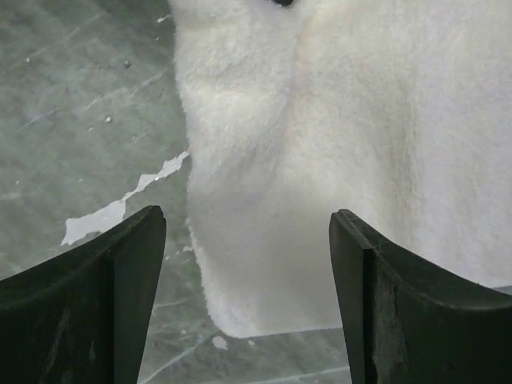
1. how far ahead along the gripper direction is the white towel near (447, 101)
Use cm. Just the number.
4.8
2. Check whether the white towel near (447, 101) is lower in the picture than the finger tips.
no
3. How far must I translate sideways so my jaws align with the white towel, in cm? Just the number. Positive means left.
-7.9
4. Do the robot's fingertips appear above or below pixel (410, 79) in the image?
below
